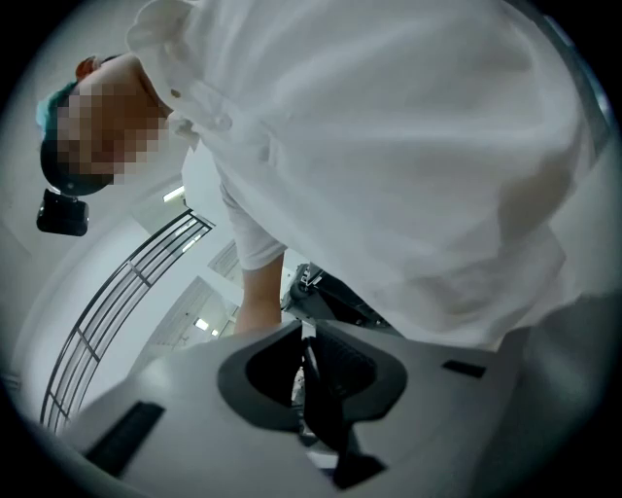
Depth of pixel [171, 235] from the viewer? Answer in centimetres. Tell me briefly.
In camera coordinates, pixel [171, 235] has a depth of 217.5 cm.
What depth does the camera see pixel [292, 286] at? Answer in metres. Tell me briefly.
From where the picture was taken, pixel [292, 286] is about 1.429 m away.
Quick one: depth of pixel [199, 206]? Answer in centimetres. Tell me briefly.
In camera coordinates, pixel [199, 206] has a depth of 244.4 cm.
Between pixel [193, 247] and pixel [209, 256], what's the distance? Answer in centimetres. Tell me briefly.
In the real scene, pixel [193, 247] and pixel [209, 256] are separated by 33.1 cm, point to point.
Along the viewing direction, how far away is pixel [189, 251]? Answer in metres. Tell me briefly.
In camera coordinates, pixel [189, 251] has a depth of 2.066 m.
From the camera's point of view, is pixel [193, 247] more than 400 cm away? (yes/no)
no
